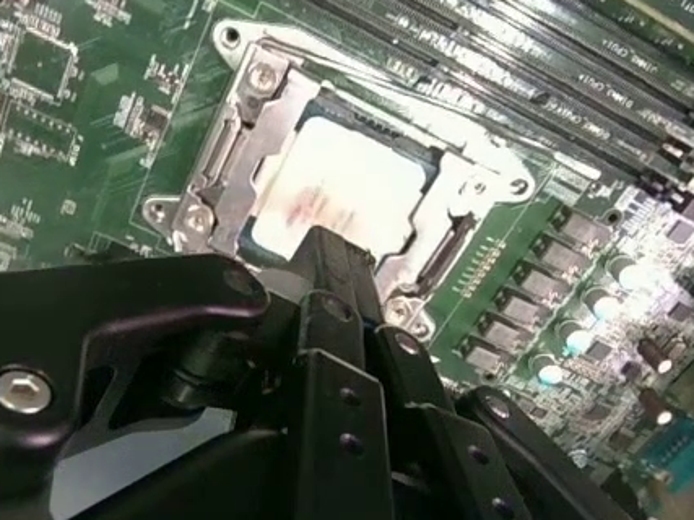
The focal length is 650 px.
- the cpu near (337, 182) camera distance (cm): 19.0
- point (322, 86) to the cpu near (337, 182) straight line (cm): 2.7
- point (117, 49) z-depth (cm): 17.8
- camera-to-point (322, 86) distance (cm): 18.2
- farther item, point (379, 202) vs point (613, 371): point (613, 371)
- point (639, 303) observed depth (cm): 22.2
